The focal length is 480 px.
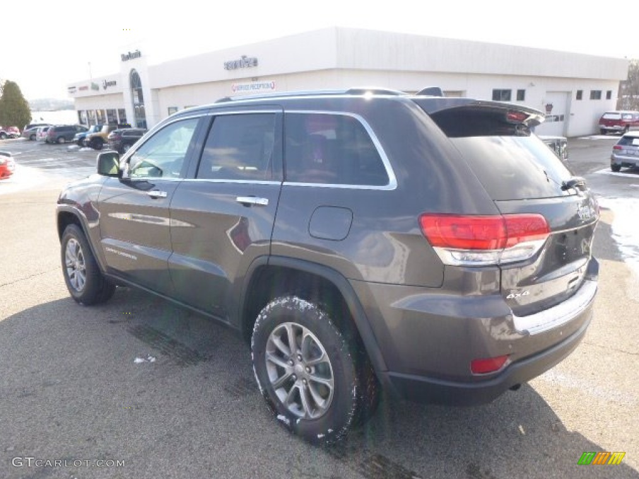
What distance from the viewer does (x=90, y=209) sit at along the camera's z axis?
4411mm

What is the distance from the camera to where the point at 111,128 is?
108ft

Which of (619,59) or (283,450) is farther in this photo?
(619,59)

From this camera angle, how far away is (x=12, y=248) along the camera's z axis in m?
7.24

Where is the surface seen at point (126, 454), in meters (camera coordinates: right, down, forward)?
(-1.07, 1.20, 2.65)

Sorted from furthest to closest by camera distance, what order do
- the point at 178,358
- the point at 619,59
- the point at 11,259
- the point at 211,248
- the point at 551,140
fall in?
the point at 619,59 > the point at 551,140 > the point at 11,259 > the point at 178,358 > the point at 211,248

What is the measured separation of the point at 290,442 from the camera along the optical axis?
2.75m

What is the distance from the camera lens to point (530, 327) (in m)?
2.25

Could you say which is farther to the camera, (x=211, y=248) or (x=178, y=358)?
(x=178, y=358)

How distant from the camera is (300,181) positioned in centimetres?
270

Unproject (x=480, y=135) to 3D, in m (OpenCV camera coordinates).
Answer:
(0.85, -0.55, 2.52)

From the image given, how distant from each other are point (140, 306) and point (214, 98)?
2697 centimetres

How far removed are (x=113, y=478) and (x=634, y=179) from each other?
1619 cm

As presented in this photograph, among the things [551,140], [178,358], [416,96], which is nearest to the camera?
[416,96]

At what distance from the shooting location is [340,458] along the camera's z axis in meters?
2.61

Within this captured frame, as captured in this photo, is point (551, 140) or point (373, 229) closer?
point (373, 229)

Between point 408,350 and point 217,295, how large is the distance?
57.2 inches

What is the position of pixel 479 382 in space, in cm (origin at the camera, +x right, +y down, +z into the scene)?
(74, 66, 219)

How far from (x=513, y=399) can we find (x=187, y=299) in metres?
2.35

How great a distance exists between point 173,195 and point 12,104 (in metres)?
71.3

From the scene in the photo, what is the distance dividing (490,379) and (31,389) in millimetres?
3030

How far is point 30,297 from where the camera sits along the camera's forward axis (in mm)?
5123

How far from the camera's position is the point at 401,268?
2.22m
